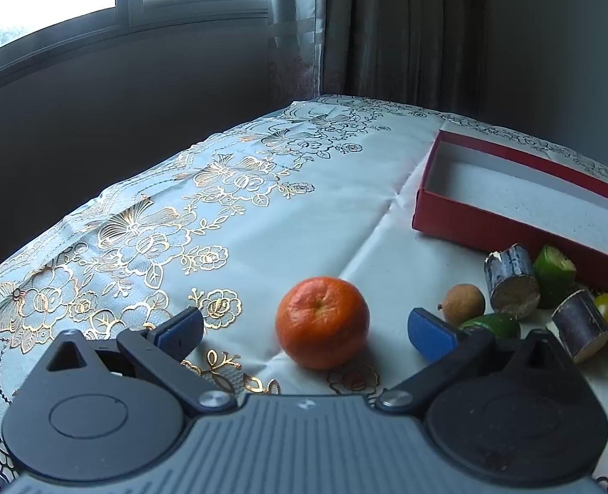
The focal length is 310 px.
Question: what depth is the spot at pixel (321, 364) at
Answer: approx. 136 millimeters

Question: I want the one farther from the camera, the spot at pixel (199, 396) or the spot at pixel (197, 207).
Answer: the spot at pixel (197, 207)

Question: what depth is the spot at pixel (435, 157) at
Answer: approx. 323 millimeters

